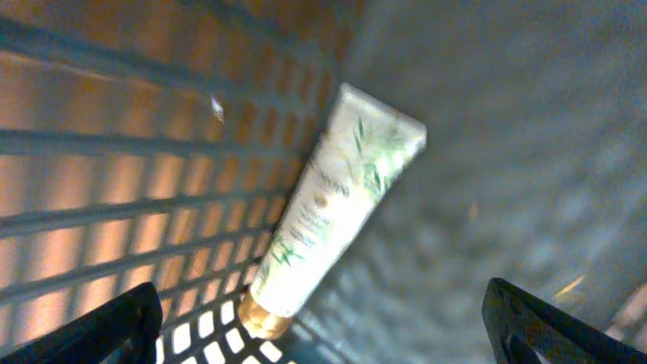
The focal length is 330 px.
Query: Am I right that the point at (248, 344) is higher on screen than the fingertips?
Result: No.
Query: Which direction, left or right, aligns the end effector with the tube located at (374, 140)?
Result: From what I can see, right.
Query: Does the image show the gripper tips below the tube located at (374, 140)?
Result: Yes.
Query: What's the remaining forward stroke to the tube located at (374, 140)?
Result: The tube located at (374, 140): 16.8 centimeters.
